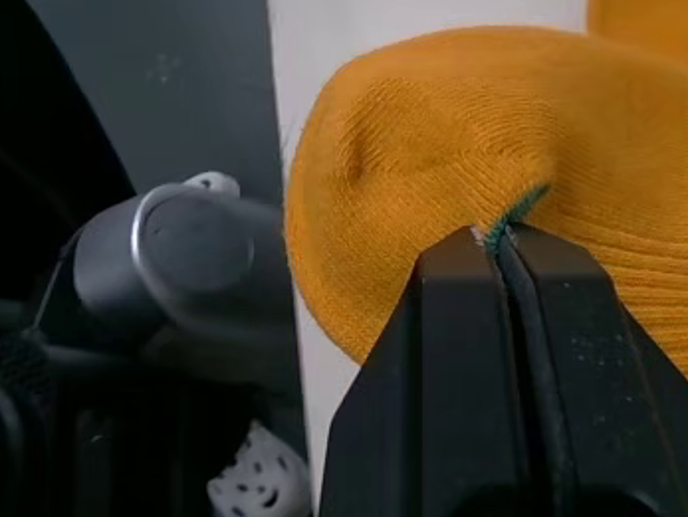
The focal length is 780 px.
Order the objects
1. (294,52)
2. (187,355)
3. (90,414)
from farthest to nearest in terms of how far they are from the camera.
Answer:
(187,355) → (90,414) → (294,52)

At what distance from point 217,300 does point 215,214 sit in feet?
0.148

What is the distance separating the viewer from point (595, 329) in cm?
6.8

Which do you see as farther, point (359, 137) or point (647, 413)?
point (359, 137)

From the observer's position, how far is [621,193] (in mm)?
118

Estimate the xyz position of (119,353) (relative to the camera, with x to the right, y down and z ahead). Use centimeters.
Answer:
(-10.0, 4.2, 36.9)

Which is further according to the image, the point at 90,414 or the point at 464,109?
the point at 90,414

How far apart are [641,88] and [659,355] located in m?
0.079

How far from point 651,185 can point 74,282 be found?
12.13 inches

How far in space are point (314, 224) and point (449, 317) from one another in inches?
1.78

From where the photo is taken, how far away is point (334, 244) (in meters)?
0.110

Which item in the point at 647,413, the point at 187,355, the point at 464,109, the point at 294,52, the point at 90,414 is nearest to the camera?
the point at 647,413

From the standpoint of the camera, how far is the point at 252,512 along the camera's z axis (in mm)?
856

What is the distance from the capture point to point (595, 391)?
0.207 feet

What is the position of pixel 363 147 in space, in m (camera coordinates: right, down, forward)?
(0.003, -0.016, 0.111)

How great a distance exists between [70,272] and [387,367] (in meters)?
0.335

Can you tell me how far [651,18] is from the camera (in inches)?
7.79

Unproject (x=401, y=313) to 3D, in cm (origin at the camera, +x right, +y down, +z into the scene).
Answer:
(0.6, 0.5, 7.6)

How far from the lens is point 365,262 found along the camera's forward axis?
0.108 m

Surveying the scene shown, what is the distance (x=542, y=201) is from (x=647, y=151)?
0.092 ft

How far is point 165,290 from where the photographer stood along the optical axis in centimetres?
36.6

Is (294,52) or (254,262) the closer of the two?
(294,52)

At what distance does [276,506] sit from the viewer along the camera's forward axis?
2.774 ft
